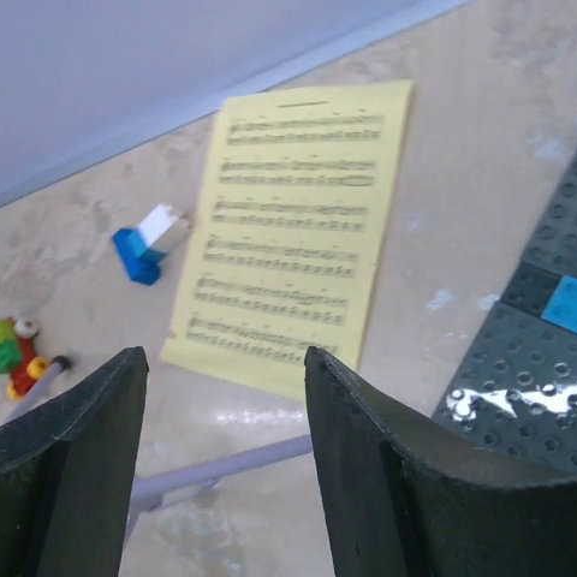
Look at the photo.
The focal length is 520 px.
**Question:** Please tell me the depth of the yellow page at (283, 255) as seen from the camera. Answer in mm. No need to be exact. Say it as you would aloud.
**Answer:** Four hundred ninety-six millimetres

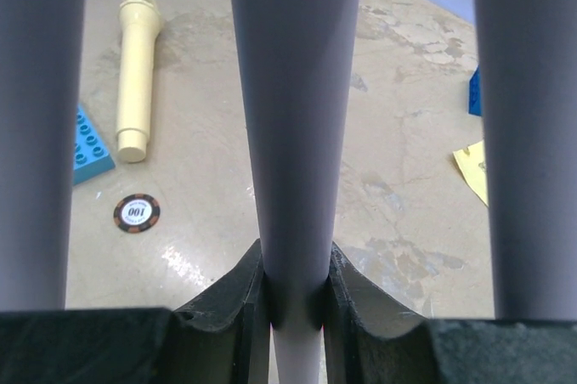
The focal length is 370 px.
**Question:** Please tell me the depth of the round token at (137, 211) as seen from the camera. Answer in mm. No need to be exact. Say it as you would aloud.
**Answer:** Three hundred thirty-two millimetres

